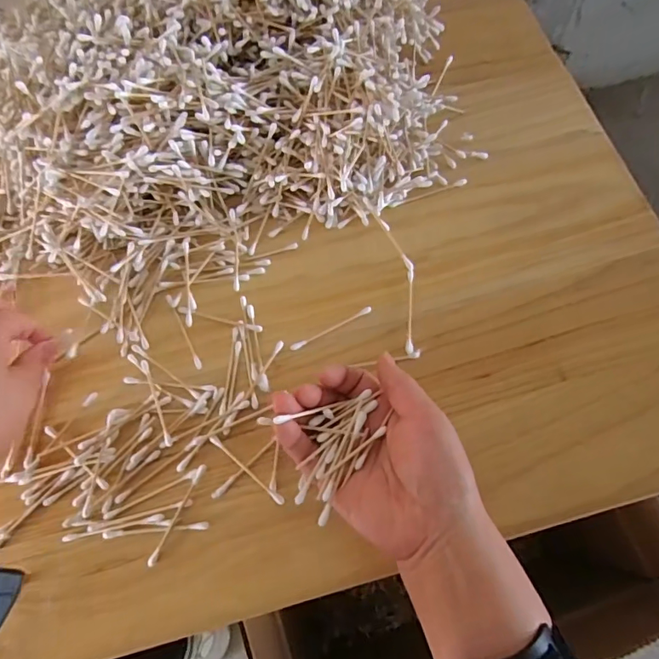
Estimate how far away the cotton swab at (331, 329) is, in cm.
38.0
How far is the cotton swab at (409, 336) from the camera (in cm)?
38.1
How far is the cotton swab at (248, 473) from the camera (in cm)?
34.2
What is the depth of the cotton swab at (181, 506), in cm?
33.3
